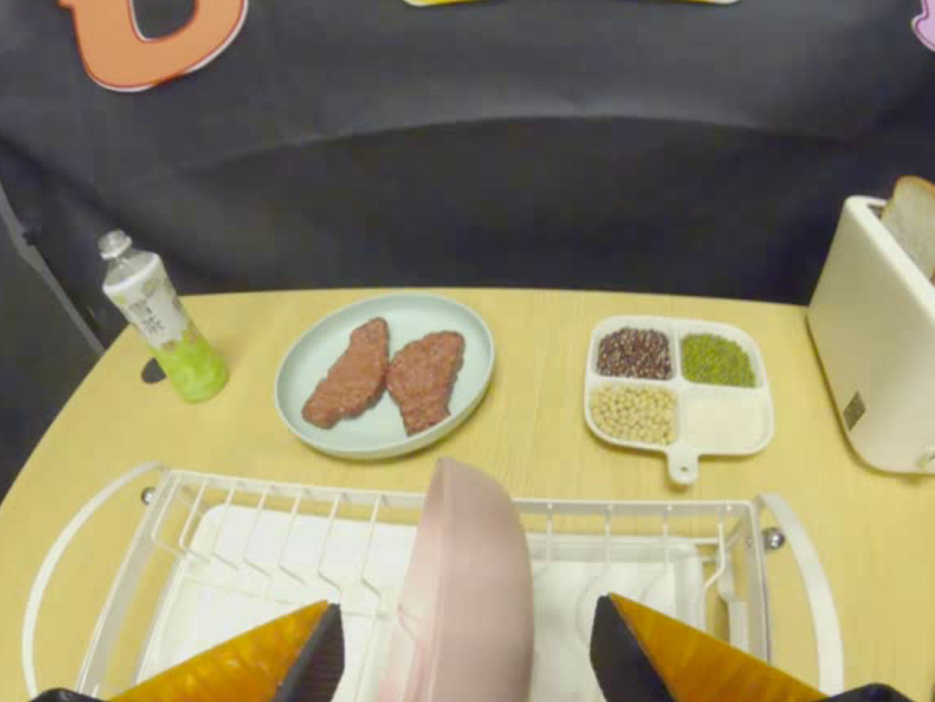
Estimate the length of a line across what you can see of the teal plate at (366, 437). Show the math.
True size ~ 21.3 cm
Edges: (277, 400), (493, 352)
Size in pixels = sqrt((493 - 277)**2 + (400 - 352)**2) = 221 px
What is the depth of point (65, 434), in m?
0.516
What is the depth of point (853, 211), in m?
0.321
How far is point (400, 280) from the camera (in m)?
0.659
